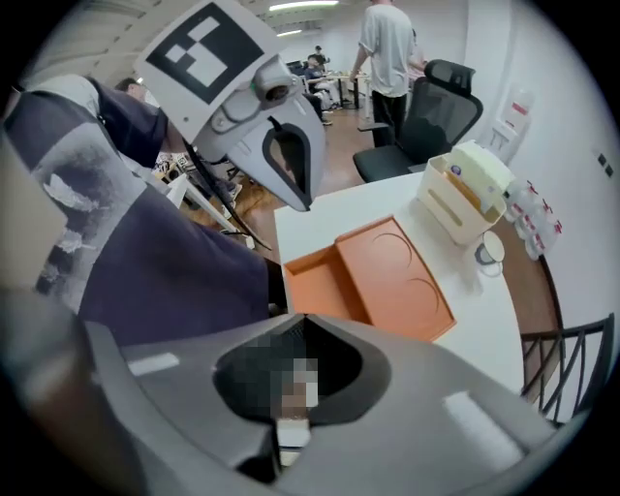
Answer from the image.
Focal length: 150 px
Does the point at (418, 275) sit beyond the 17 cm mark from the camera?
Yes.
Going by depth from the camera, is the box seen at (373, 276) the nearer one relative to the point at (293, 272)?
Yes.
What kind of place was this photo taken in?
It looks like an indoor office or workshop with white walls.
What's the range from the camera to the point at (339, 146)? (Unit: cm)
It's about 178.9 cm away.
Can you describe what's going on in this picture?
A fisheye view shows a white table in a busy indoor room, with grey gripper parts in the foreground and another device carrying a black and white square marker. Someone in dark clothing is close by on the left, and other people are standing or sitting further back. An office chair stands behind the table.
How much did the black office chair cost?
The photo can't tell me that.
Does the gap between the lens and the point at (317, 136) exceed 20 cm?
No.
